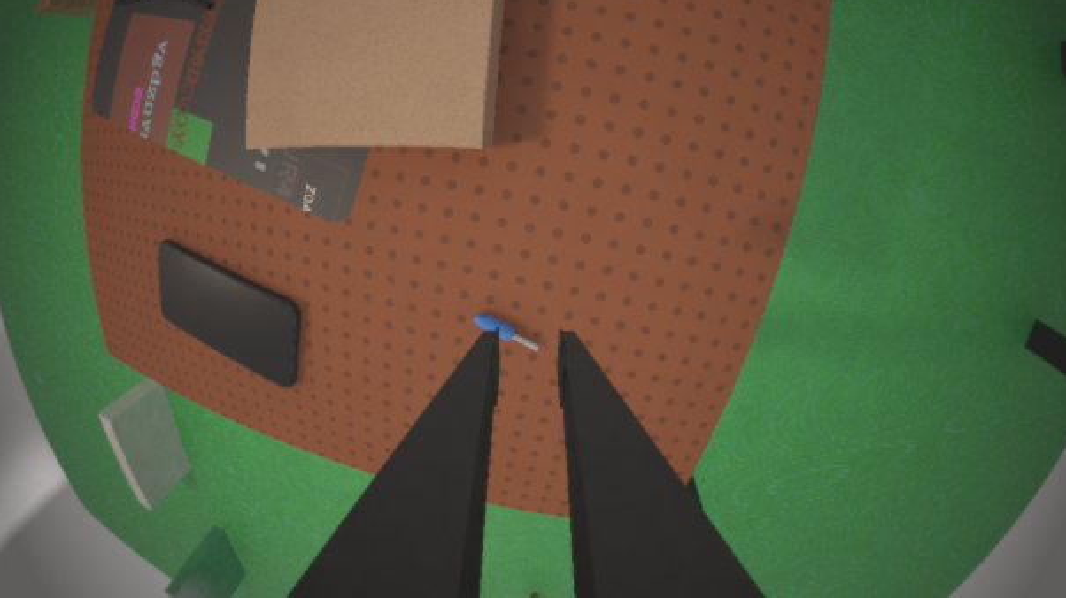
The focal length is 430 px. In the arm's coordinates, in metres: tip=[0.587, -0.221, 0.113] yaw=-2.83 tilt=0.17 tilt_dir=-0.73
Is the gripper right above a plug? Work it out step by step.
Plug: at (505, 329)
Spot straight below the gripper: (548, 252)
Error right in the image ~ -0.023 m
Error up in the image ~ -0.045 m
Image right, in the arm's axes = (cos(yaw), sin(yaw)) = (cos(-2.83), sin(-2.83)) = (-0.952, -0.307)
Image up, in the arm's axes = (-sin(yaw), cos(yaw)) = (0.307, -0.952)
Move = error right * image right + error up * image up = -0.023 * (-0.952, -0.307) + (-0.045) * (0.307, -0.952) = (0.008, 0.050) m
Goal = tip + move = (0.587, -0.221) + (0.008, 0.050) = (0.595, -0.171) m
Length of the move = sqrt(0.008**2 + 0.050**2) = 0.051 m
Lined up (within 0.02 m)? 0.051 >= 0.02, so no
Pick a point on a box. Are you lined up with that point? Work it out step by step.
Box: at (376, 53)
Spot straight below the gripper: (548, 252)
Error right in the image ~ -0.086 m
Error up in the image ~ 0.109 m
Image right, in the arm's axes = (cos(yaw), sin(yaw)) = (cos(-2.83), sin(-2.83)) = (-0.952, -0.307)
Image up, in the arm's axes = (-sin(yaw), cos(yaw)) = (0.307, -0.952)
Move = error right * image right + error up * image up = -0.086 * (-0.952, -0.307) + 0.109 * (0.307, -0.952) = (0.115, -0.077) m
Goal = tip + move = (0.587, -0.221) + (0.115, -0.077) = (0.702, -0.298) m
Length of the move = sqrt(0.115**2 + (-0.077)**2) = 0.138 m
Lined up (within 0.02 m)? 0.138 >= 0.02, so no
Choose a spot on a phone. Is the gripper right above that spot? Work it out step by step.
Phone: at (231, 314)
Spot straight below the gripper: (548, 252)
Error right in the image ~ -0.234 m
Error up in the image ~ -0.050 m
Image right, in the arm's axes = (cos(yaw), sin(yaw)) = (cos(-2.83), sin(-2.83)) = (-0.952, -0.307)
Image up, in the arm's axes = (-sin(yaw), cos(yaw)) = (0.307, -0.952)
Move = error right * image right + error up * image up = -0.234 * (-0.952, -0.307) + (-0.050) * (0.307, -0.952) = (0.207, 0.119) m
Goal = tip + move = (0.587, -0.221) + (0.207, 0.119) = (0.794, -0.102) m
Length of the move = sqrt(0.207**2 + 0.119**2) = 0.239 m
Lined up (within 0.02 m)? 0.239 >= 0.02, so no
